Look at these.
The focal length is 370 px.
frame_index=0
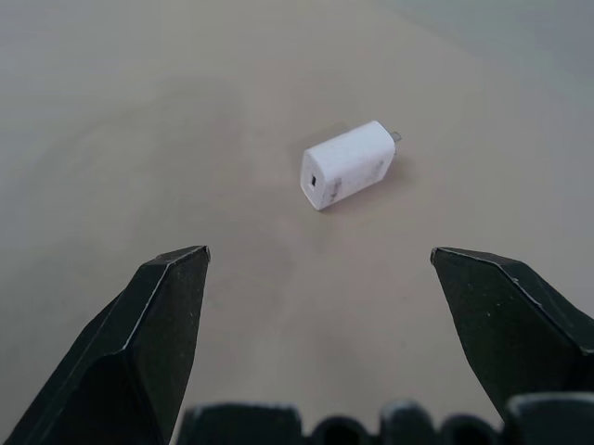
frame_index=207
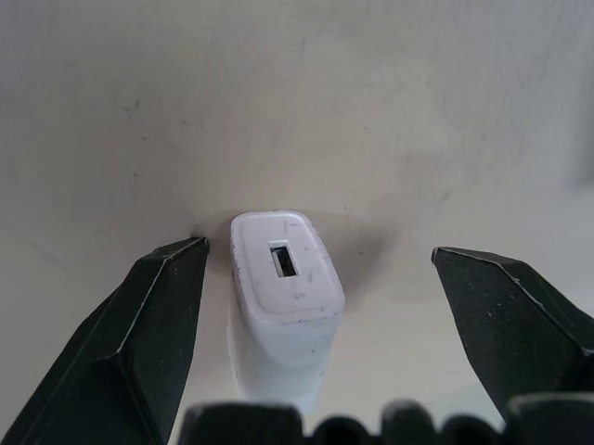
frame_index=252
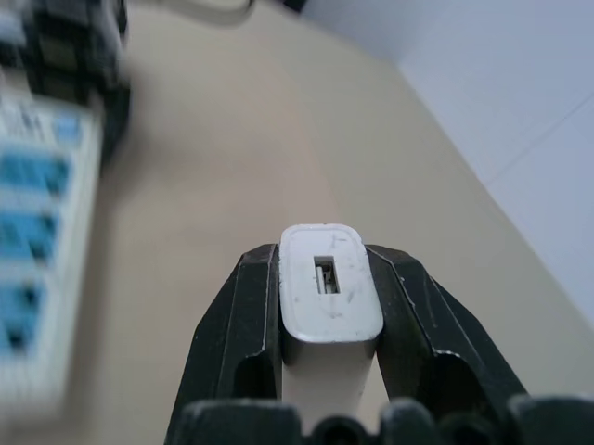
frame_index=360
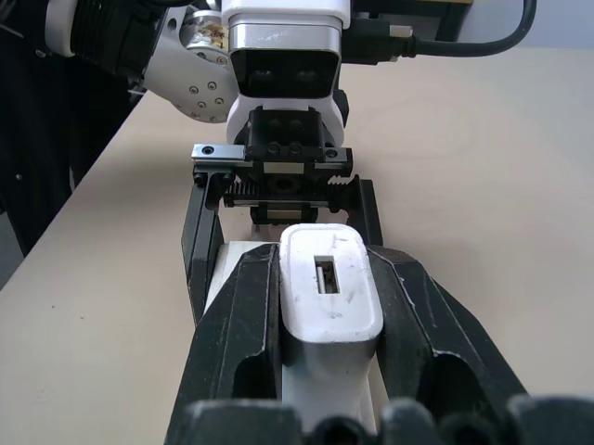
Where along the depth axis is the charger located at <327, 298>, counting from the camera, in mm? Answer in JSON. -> {"value_mm": 79}
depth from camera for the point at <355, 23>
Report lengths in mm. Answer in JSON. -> {"value_mm": 140}
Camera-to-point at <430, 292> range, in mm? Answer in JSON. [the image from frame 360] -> {"value_mm": 70}
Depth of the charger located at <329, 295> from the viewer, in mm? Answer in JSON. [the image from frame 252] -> {"value_mm": 79}
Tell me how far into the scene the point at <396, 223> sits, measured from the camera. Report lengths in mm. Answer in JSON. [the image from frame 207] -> {"value_mm": 117}
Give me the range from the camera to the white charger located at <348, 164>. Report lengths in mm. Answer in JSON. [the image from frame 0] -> {"value_mm": 192}
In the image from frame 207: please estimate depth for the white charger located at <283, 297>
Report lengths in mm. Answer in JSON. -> {"value_mm": 82}
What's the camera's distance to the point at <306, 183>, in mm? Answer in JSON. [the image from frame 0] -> {"value_mm": 210}
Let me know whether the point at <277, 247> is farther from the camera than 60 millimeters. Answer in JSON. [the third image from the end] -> {"value": true}
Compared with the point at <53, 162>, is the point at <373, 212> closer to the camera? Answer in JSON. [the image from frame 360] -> {"value": true}
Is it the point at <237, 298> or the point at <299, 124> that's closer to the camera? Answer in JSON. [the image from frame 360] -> {"value": "point at <237, 298>"}
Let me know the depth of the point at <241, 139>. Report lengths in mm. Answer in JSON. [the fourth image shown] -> {"value_mm": 189}
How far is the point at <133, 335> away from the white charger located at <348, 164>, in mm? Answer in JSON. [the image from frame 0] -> {"value_mm": 151}
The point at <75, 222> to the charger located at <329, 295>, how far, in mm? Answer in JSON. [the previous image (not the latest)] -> {"value_mm": 185}
